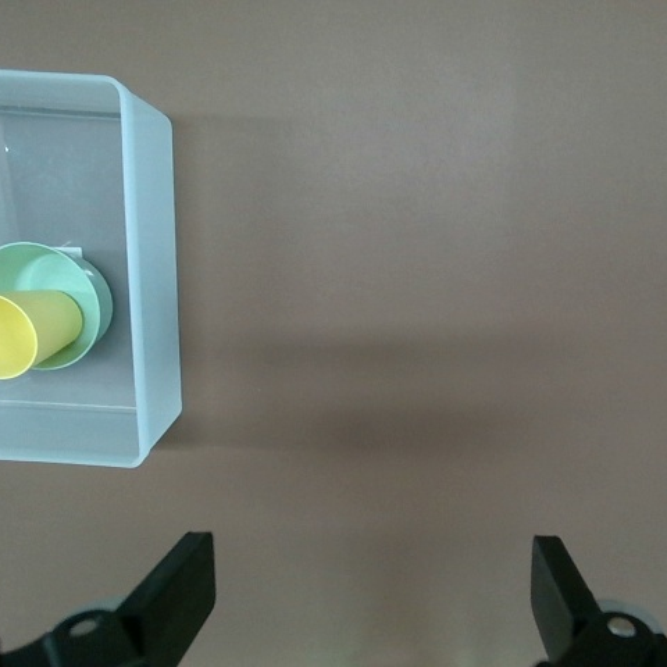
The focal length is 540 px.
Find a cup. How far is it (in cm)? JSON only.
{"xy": [11, 330], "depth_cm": 47.1}
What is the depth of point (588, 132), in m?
0.51
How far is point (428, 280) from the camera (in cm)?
53.9
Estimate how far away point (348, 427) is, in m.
0.58
